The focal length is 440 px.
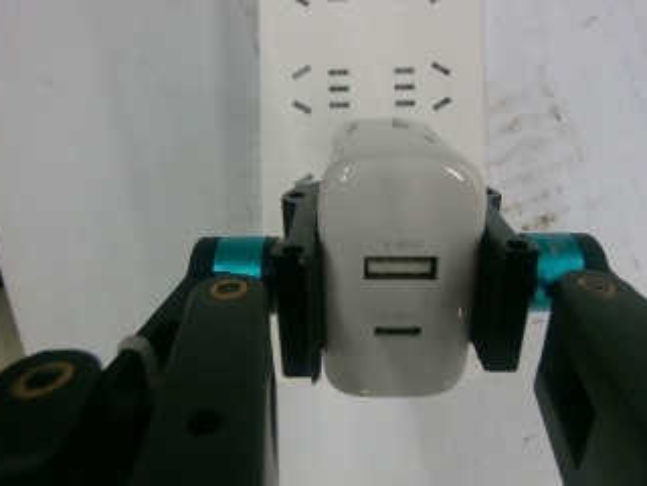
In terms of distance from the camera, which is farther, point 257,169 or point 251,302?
point 257,169

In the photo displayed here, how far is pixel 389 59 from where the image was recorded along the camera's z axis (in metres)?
0.168

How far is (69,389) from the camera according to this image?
5.0 cm

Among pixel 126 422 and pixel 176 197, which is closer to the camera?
pixel 126 422

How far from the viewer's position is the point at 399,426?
0.194m

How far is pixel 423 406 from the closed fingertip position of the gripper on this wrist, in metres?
0.110

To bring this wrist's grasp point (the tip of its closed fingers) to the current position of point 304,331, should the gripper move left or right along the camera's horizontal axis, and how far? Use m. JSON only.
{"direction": "left", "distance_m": 0.019}

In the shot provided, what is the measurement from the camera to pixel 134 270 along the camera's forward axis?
8.01 inches

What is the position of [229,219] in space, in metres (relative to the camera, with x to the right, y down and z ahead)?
(-0.042, -0.010, 0.201)

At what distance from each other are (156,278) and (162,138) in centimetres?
6.3

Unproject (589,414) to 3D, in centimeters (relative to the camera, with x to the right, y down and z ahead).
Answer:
(3.7, 2.4, 5.9)

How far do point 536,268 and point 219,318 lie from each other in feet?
0.164

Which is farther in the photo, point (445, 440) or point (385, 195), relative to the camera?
point (445, 440)

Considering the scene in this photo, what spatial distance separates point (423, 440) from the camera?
19.3cm

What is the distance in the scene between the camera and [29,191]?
0.207 metres

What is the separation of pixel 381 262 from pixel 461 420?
155 millimetres

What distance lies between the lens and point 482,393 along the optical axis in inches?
7.56

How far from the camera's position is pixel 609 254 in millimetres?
189

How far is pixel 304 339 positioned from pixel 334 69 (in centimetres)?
12.8

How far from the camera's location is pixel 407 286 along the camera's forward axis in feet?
0.227

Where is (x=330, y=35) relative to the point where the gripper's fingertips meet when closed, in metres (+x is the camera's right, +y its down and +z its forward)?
(-0.013, -0.087, 0.058)

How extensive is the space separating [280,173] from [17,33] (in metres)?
0.147

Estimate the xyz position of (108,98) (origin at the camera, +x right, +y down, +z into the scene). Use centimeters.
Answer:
(-9.8, -6.6, 20.6)

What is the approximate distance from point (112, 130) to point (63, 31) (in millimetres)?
51

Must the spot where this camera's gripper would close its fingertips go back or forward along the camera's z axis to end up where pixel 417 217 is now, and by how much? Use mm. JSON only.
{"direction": "back", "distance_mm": 45}
